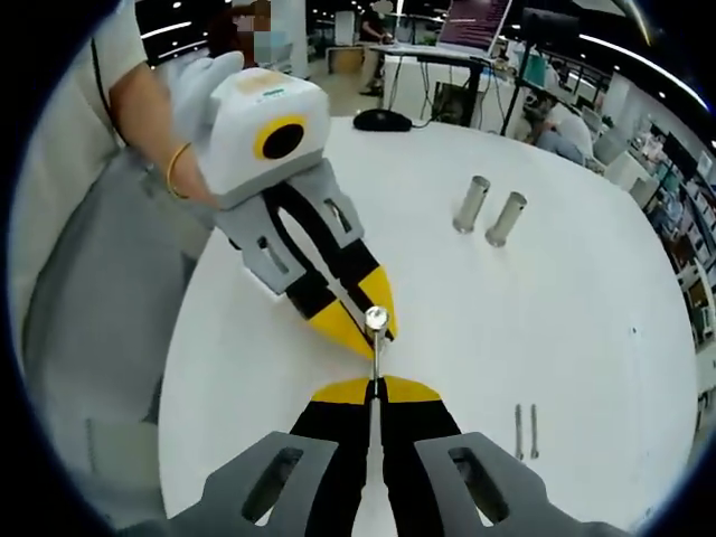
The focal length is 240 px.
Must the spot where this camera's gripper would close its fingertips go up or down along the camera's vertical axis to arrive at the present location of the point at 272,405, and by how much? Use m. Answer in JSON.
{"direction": "down", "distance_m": 0.038}

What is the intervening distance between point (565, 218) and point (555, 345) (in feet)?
0.759

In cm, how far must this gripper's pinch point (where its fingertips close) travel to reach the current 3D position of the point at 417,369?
5.4

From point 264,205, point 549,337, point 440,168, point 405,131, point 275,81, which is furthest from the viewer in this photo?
point 405,131

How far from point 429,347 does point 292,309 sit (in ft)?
0.383

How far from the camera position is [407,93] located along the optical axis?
4.775ft

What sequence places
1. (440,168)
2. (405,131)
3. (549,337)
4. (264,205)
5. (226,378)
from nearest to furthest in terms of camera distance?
(264,205)
(226,378)
(549,337)
(440,168)
(405,131)

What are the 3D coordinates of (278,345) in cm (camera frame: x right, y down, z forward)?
(-7.4, 5.8, 17.5)

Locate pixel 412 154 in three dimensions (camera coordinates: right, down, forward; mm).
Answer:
(66, -185, 335)

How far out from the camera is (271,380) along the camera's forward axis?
158 millimetres

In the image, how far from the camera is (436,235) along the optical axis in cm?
24.1

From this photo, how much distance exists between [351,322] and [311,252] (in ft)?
0.370

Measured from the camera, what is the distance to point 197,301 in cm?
19.0

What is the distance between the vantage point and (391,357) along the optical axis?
173 millimetres

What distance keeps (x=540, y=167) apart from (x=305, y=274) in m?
0.510

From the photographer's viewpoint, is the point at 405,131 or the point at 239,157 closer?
the point at 239,157

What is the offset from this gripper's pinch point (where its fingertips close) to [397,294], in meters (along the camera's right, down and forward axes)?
(0.020, -0.043, 0.077)

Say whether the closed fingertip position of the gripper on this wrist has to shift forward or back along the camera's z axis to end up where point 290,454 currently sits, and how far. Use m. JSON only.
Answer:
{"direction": "back", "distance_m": 0.076}

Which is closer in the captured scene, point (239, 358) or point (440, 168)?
point (239, 358)

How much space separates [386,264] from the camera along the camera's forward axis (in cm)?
22.0

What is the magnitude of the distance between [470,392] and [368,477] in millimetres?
101

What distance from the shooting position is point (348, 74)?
375.3 centimetres

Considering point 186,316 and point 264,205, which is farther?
point 186,316

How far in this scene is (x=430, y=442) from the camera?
0.175ft

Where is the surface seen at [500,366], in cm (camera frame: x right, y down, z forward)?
(11.0, 7.8, 16.7)

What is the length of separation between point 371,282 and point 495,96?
79.80 inches

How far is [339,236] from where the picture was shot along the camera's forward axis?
144 mm
